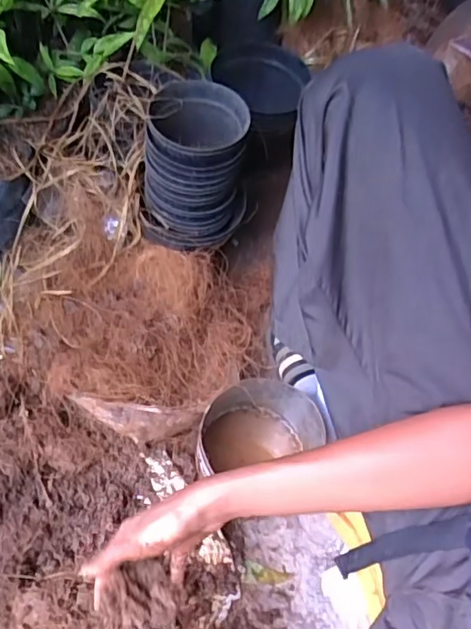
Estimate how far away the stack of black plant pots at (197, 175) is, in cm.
74.4
